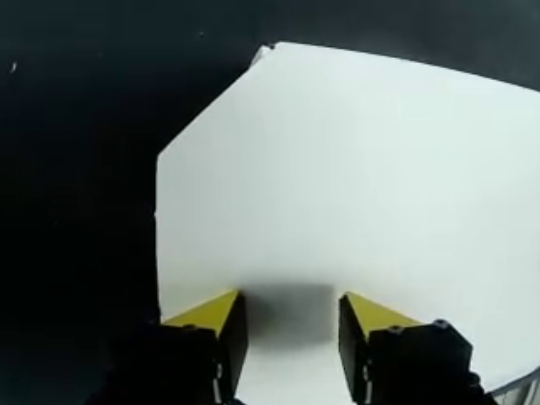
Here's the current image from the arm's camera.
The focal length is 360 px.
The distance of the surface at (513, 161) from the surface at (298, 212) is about 0.11 m.
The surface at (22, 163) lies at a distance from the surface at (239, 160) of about 0.11 m.
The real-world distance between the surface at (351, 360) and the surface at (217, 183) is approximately 0.06 m.
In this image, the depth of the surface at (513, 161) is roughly 0.13 m.
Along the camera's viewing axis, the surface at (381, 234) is 0.11 m out.
